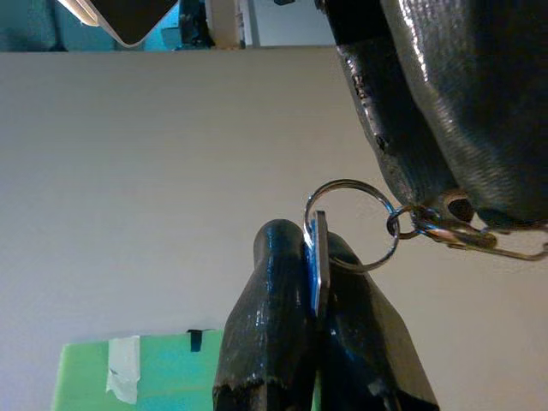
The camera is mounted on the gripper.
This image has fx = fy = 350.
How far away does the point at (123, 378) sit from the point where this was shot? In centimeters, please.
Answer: 49.6 cm
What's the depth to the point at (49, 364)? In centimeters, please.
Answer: 50.4 cm
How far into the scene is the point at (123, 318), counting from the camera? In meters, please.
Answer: 0.538 m
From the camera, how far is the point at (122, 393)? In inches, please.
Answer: 19.2 in
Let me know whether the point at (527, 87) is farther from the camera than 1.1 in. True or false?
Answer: true
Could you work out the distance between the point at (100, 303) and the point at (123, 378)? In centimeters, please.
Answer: 12.3 cm
